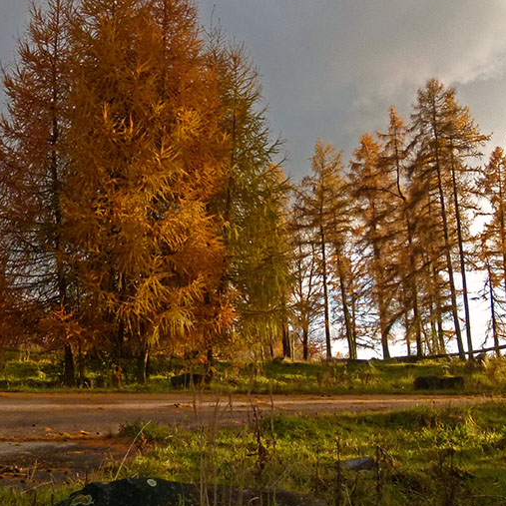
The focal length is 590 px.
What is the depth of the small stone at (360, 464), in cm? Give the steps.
Edge pixels: (339, 465), (376, 462)
Actual size: about 33.7 cm
Size in pixels = sqrt((376 - 339)^2 + (465 - 462)^2) = 37 px
Distance from the camera = focal length * actual size / size in pixels = 590 * 33.7 / 37 = 537.4 cm
